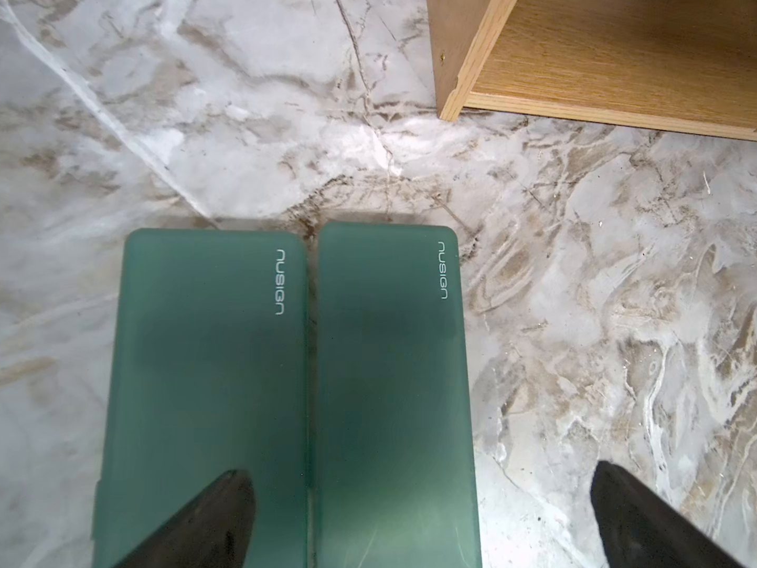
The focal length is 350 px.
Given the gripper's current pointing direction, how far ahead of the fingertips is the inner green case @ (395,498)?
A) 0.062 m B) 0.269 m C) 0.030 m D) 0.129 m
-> C
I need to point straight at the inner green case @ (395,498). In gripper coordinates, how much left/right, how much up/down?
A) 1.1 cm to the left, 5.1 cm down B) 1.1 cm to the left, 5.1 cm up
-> A
